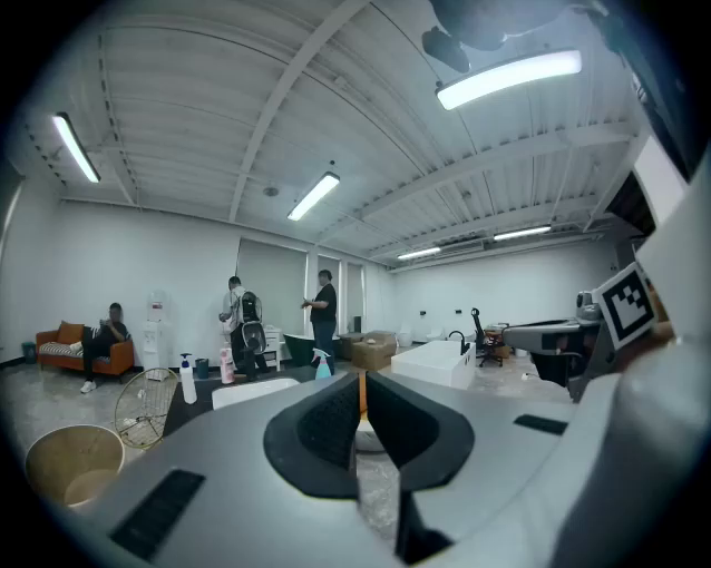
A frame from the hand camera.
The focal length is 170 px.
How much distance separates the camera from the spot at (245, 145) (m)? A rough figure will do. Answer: 1.36 meters
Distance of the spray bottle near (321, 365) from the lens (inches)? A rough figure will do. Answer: 30 inches
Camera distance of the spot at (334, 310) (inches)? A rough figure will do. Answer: 109 inches
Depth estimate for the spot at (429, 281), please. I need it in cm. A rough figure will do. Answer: 497 centimeters
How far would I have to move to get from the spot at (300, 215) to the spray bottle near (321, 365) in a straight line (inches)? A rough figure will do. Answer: 90 inches
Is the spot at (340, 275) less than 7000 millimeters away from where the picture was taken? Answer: yes
